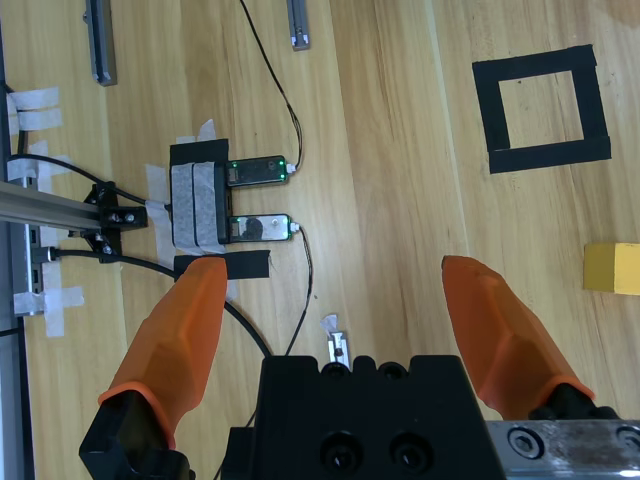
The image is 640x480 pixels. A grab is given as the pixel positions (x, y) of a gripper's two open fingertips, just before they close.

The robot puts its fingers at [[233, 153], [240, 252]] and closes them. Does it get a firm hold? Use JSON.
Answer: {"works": true}

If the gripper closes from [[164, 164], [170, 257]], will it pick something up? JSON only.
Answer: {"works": false, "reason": "slips"}

